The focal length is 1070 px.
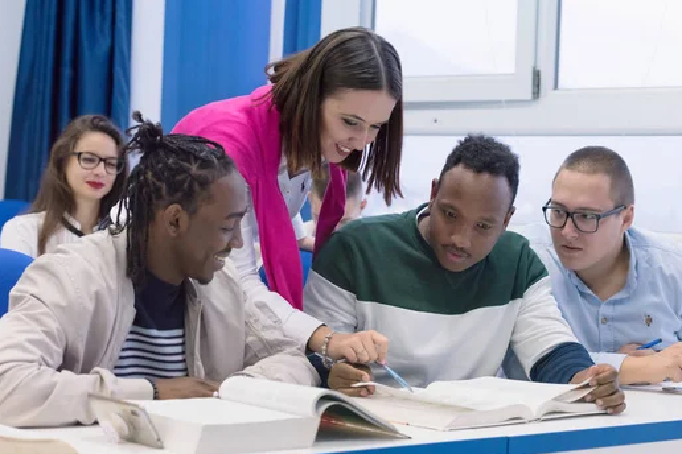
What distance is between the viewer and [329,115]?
2.00 m

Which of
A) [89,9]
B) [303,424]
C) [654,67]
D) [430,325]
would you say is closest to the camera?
[303,424]

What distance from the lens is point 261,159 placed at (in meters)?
2.04

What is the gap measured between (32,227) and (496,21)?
1783mm

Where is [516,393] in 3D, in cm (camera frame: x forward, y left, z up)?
(154, -25, -24)

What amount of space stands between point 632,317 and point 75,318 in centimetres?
128

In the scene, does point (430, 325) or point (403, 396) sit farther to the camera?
point (430, 325)

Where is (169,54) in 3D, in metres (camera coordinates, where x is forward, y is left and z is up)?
(4.24, 0.68, 0.68)

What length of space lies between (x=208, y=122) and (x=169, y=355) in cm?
54

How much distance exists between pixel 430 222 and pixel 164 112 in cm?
238

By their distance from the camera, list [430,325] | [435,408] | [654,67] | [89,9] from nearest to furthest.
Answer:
[435,408]
[430,325]
[654,67]
[89,9]

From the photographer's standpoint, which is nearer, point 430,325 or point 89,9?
point 430,325

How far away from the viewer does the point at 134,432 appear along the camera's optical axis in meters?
1.16

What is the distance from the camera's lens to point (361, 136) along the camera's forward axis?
2.02 metres

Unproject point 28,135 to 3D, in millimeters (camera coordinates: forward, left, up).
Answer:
(4786, 1390, 409)

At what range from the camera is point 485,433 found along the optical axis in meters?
1.34

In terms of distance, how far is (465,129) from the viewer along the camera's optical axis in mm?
3873

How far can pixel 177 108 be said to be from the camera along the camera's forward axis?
4.19m

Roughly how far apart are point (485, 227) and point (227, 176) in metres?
0.54

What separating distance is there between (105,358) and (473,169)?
779 millimetres

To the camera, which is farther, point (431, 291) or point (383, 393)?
point (431, 291)

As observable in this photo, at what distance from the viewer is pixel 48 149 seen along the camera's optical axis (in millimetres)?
4789

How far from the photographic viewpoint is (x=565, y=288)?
231cm
